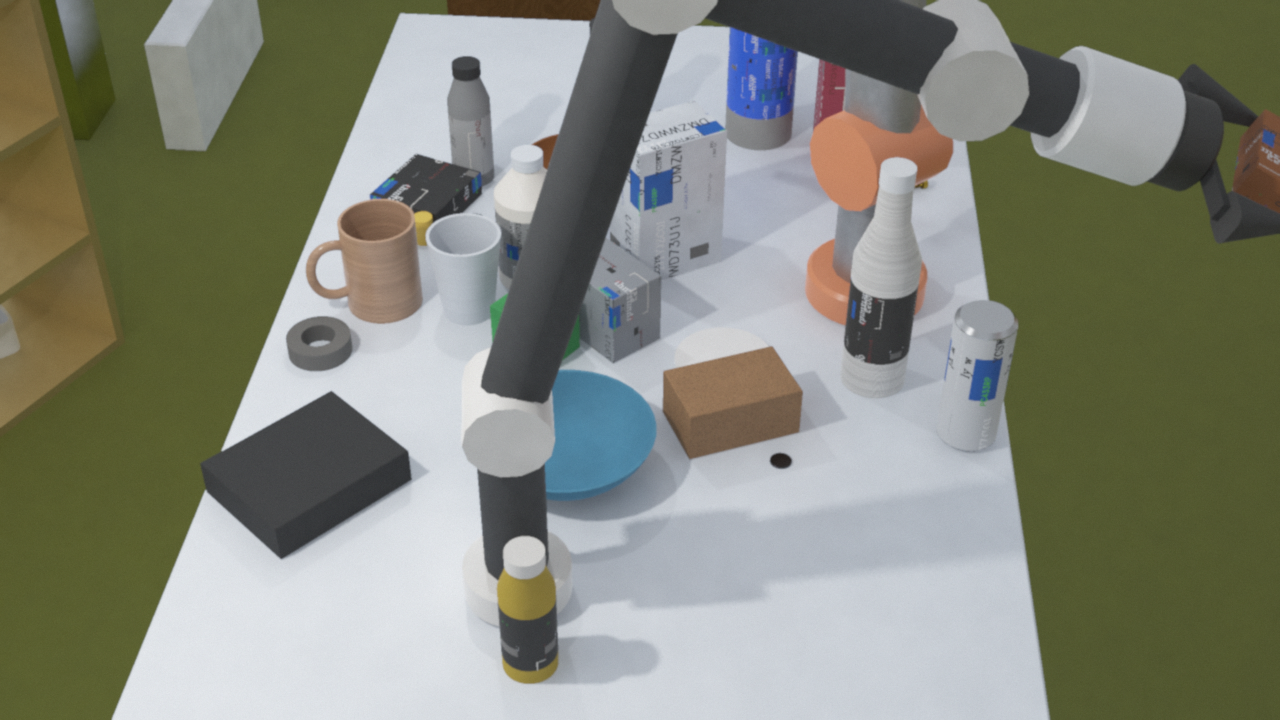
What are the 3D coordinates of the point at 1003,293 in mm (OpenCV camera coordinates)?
(652, -119, 2902)

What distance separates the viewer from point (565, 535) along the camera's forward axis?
4.416 feet

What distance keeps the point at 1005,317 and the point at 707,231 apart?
0.360 meters

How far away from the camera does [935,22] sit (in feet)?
3.304

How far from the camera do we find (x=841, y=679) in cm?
123.0

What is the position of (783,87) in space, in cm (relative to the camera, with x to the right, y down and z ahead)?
(15.7, -29.7, 176.5)

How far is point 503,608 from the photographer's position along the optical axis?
3.877 ft

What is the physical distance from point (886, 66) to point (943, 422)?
1.625 feet

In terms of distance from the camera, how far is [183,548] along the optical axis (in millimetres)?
1332

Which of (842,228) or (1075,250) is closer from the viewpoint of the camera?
(842,228)

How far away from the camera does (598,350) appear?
152.9cm

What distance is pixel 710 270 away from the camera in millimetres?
1633

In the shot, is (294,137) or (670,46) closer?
(670,46)

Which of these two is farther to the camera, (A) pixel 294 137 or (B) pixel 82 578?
(A) pixel 294 137

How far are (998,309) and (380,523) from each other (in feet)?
1.808

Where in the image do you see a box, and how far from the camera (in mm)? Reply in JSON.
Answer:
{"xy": [432, 187], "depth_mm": 1694}

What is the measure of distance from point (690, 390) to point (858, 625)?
0.263 m

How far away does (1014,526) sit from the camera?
135.7 cm
